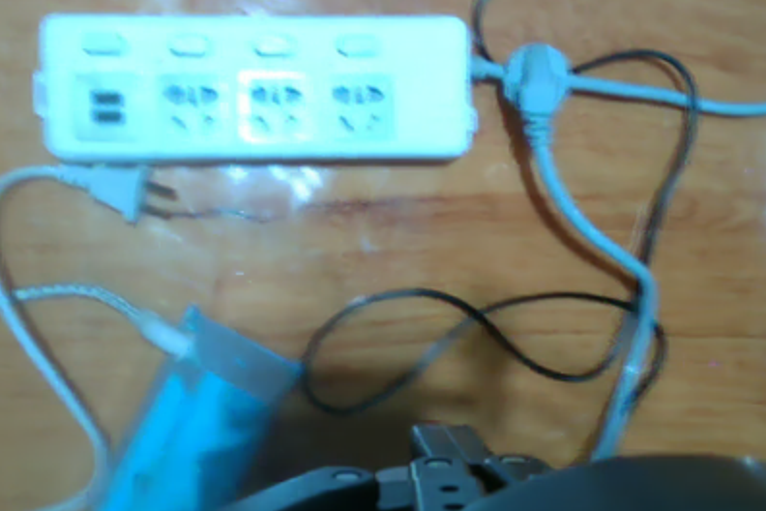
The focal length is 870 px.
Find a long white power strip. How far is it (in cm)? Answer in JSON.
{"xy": [159, 88], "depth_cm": 43.8}
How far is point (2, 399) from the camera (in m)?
0.470
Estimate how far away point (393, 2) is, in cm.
47.5
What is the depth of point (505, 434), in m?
0.486
